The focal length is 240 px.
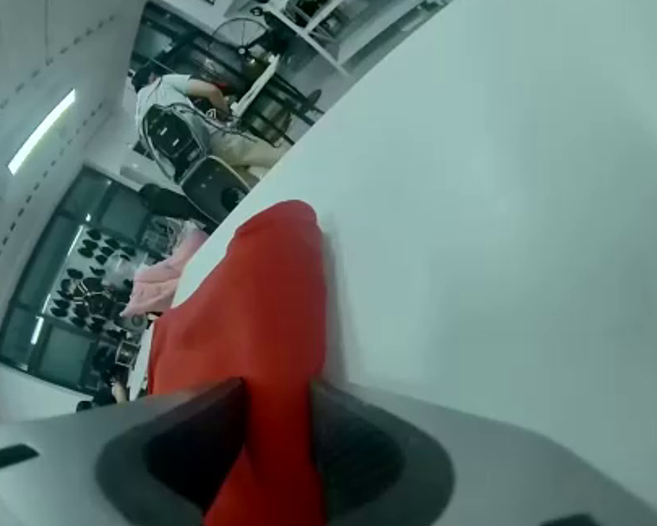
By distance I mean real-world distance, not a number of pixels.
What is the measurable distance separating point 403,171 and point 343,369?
12.4cm

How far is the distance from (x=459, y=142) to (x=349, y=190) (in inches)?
3.28

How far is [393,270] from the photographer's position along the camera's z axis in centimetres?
13.1

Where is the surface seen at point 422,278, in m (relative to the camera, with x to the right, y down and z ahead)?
(0.045, 0.007, 0.117)

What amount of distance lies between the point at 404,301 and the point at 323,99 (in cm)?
306.2

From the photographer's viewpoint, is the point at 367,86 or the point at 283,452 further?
the point at 367,86

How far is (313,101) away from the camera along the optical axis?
2.667 metres

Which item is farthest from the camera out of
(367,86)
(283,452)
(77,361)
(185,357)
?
(77,361)

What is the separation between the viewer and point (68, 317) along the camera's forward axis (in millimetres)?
2406

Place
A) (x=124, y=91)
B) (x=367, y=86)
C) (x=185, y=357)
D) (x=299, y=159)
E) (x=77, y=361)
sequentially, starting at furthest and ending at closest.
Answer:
(x=124, y=91) > (x=77, y=361) > (x=299, y=159) > (x=367, y=86) > (x=185, y=357)

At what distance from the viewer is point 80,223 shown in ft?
8.884

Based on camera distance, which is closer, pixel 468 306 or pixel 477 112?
pixel 468 306

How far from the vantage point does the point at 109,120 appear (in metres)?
2.907

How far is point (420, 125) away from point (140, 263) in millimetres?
4546

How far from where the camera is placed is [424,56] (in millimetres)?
181

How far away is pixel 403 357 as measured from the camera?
10.7cm

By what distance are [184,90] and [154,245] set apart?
11.412ft

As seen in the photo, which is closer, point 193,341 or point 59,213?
point 193,341

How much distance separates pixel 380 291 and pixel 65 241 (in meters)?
4.798

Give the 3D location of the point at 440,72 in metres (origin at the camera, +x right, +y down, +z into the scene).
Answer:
(0.093, -0.144, 0.159)

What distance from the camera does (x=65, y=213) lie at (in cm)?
253.4

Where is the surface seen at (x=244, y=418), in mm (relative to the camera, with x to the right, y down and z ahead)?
(-35, 70, 93)

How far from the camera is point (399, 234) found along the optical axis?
0.450 ft
